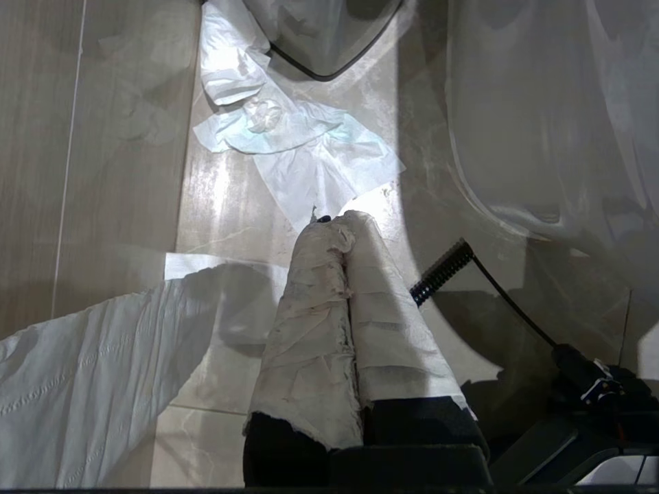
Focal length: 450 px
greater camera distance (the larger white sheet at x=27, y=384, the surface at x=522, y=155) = surface at x=522, y=155
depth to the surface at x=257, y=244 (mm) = 587
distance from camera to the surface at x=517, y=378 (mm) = 610
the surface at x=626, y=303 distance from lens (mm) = 622
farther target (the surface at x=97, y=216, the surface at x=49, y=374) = surface at x=97, y=216
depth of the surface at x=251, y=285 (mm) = 591
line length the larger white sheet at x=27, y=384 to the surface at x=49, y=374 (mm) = 13
